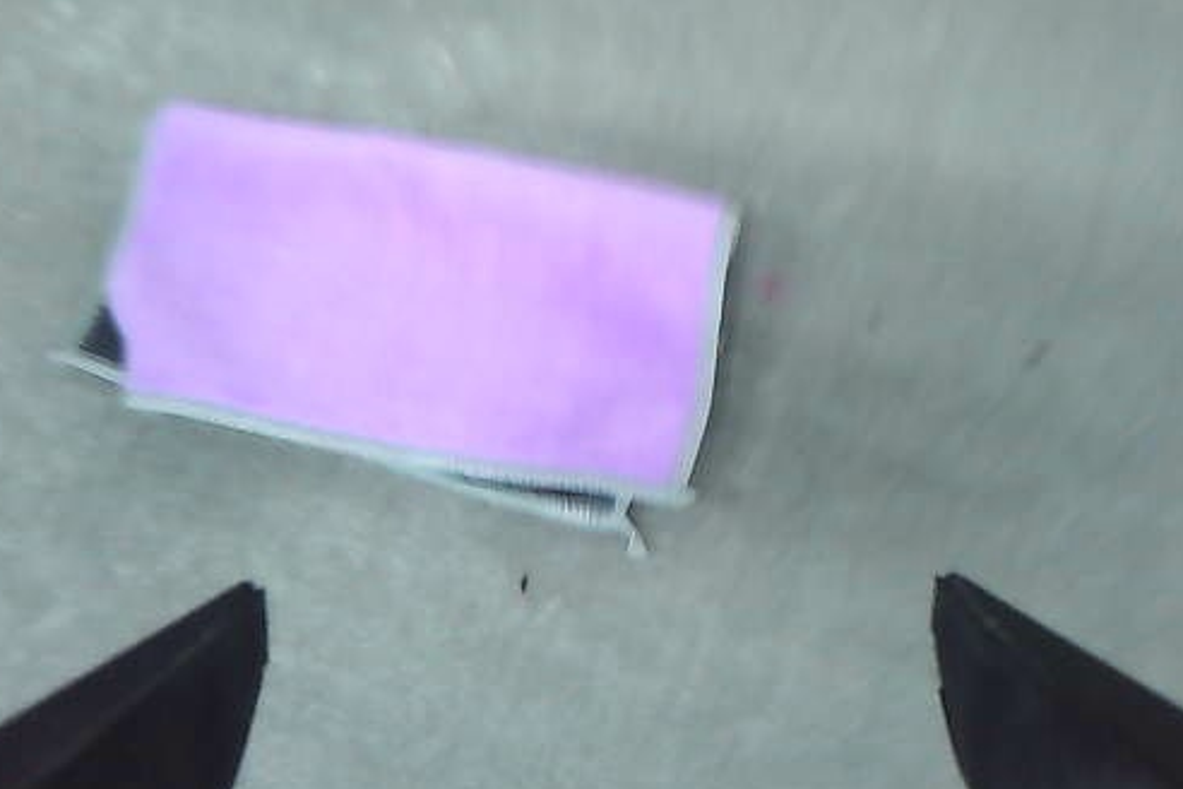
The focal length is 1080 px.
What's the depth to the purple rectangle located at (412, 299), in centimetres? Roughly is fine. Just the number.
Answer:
39
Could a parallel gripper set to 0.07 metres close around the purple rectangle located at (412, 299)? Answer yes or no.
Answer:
no
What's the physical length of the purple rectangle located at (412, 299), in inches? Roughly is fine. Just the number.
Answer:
9
